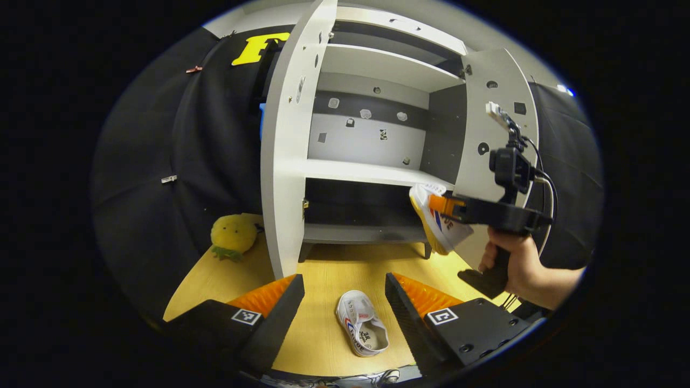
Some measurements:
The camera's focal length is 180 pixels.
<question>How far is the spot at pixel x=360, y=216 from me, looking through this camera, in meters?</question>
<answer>Roughly 0.619 meters</answer>
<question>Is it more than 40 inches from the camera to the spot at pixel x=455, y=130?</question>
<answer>No</answer>
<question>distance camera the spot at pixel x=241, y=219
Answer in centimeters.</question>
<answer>Roughly 51.1 centimeters</answer>
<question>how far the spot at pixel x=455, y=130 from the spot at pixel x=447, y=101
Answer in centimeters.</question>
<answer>Roughly 16.6 centimeters</answer>
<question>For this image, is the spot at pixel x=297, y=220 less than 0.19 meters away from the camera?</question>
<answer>No</answer>
